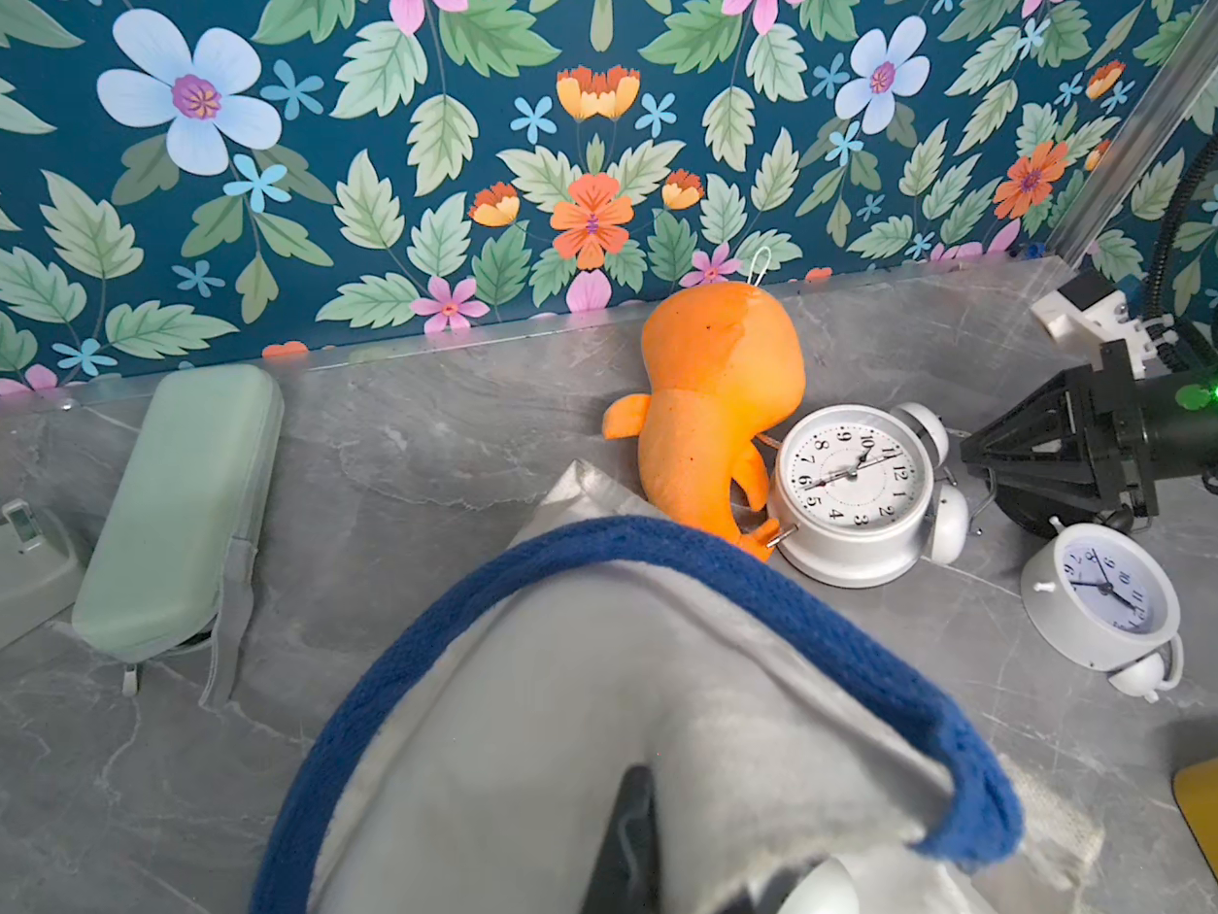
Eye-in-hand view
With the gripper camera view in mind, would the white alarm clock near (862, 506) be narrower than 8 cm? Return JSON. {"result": false}
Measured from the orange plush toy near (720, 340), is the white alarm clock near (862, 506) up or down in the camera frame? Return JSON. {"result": "down"}
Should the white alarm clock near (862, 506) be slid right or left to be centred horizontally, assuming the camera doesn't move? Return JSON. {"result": "left"}
